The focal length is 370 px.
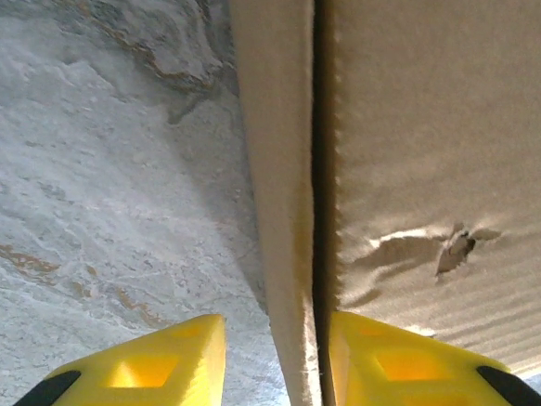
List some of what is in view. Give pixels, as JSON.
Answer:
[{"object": "thin cardboard wall", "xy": [284, 205]}]

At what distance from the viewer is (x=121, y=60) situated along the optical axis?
0.324ft

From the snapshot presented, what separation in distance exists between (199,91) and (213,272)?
7.1cm

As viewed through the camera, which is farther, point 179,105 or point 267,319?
point 267,319

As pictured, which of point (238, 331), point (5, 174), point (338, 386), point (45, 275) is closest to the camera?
point (338, 386)

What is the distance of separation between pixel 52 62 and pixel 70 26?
0.011 metres

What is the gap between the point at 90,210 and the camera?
11.8 cm

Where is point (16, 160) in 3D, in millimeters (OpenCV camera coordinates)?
(-74, -12, 105)

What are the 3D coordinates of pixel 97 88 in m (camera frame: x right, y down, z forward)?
(-0.048, -0.032, 0.101)

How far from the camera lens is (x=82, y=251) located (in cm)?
12.5

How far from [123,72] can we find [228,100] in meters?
0.031

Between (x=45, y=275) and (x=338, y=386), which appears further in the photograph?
(x=45, y=275)

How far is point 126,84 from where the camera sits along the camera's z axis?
0.102m

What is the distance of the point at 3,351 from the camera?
0.452ft

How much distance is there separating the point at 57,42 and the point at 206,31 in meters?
0.039

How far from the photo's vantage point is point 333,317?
8.7 centimetres

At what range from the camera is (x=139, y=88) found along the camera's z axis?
104 mm

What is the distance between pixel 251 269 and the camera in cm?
14.9
